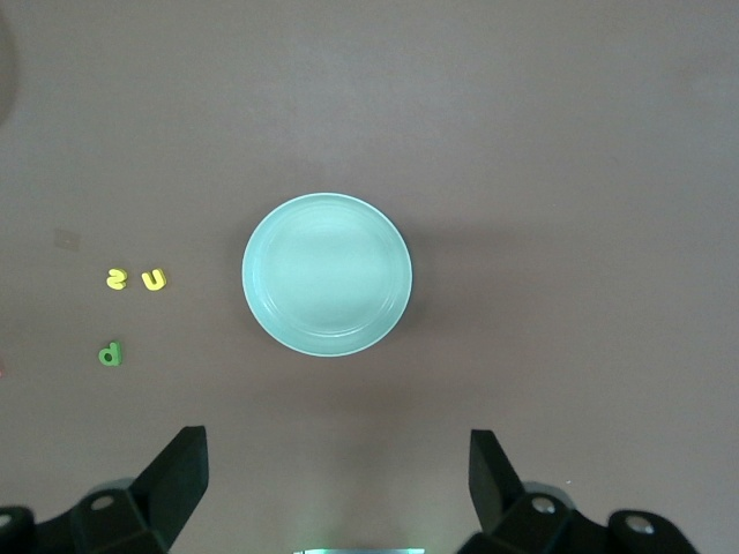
[INFO] range the surface at (194, 67) to the surface at (392, 442) (inches): 20
[INFO] pixel of the green plate: (326, 272)
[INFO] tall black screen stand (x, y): not in this picture
[INFO] distance from camera to the surface at (483, 172) (inches): 20
